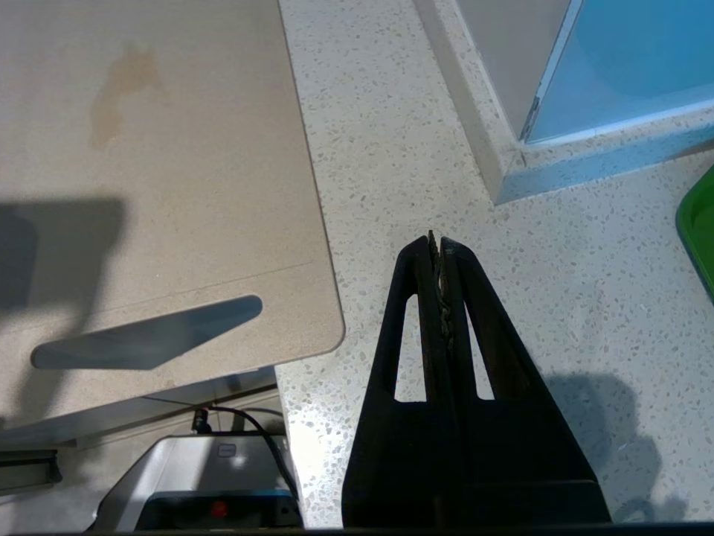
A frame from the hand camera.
Operator: Distance to point (83, 374) exceeds distance to point (622, 77) by how much?
a) 11.1cm
b) 6.7cm
Robot: b
Operator: I want to know how far point (98, 106) is from the camera.
a) 38.9cm
b) 67.8cm
c) 118.1cm
d) 205.8cm
Robot: a
Operator: Checking: how far is point (297, 112) from my camera right now?
a) 70.3cm
b) 37.0cm
Robot: b
Operator: how far point (297, 112) from point (622, 77)
a) 41.0cm
b) 74.0cm
c) 133.5cm
d) 22.7cm
Robot: d
Operator: Between point (98, 106) and point (83, 374), how far is it?
a) 14.9cm
b) 21.3cm
Robot: b
Operator: Checking: how far is point (361, 198) from my camera right now?
a) 23.8cm
b) 34.1cm
Robot: b
